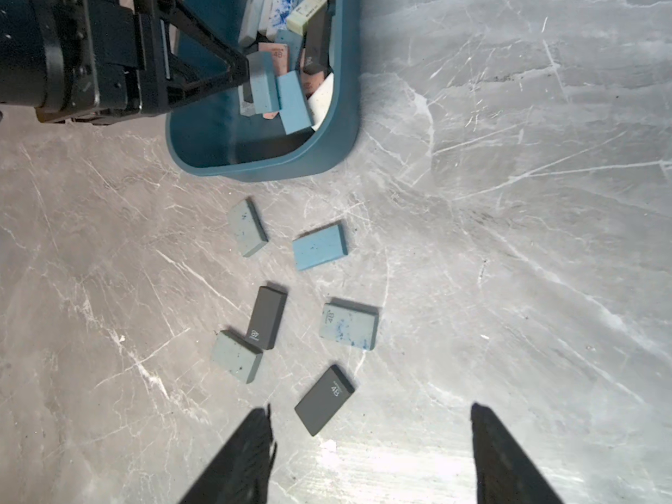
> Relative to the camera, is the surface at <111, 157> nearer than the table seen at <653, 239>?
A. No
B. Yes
A
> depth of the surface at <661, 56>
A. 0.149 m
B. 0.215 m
B
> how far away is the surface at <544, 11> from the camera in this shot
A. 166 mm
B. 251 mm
B
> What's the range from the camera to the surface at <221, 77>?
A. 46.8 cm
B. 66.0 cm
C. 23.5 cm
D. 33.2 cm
C
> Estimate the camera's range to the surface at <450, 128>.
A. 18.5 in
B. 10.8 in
B
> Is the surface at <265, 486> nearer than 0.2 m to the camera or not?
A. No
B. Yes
B
